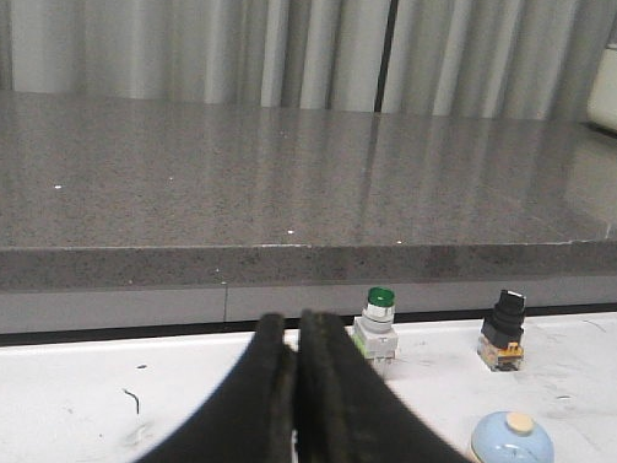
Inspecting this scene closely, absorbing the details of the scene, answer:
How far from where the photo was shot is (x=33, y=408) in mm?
477

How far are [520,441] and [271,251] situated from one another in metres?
0.265

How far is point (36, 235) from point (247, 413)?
20.40 inches

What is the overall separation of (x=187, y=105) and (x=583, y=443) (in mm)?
859

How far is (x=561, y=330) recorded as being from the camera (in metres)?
0.668

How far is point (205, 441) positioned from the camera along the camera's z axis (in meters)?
0.074

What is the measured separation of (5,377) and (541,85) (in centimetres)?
115.6

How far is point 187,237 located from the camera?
57.3 cm

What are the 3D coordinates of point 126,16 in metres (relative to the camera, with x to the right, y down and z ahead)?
(-0.314, -0.371, 1.036)

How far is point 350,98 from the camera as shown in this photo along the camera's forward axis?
1193mm

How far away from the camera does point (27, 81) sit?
104.6 centimetres

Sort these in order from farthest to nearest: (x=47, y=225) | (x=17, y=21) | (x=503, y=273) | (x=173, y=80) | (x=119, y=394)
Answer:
(x=173, y=80)
(x=17, y=21)
(x=503, y=273)
(x=47, y=225)
(x=119, y=394)

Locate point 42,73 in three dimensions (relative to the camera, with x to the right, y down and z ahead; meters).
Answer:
(-0.462, -0.275, 1.042)

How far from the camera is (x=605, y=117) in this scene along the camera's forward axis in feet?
3.912

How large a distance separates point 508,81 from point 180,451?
132.7cm

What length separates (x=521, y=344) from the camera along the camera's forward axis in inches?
25.01

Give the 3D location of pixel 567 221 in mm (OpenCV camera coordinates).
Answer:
(304, -12, 714)

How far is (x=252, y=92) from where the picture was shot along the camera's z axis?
1.162m

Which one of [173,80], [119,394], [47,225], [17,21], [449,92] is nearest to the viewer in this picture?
[119,394]

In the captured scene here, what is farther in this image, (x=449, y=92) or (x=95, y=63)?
(x=449, y=92)

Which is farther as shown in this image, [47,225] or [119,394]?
[47,225]

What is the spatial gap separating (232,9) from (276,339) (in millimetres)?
1056

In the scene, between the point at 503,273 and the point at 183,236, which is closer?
the point at 183,236
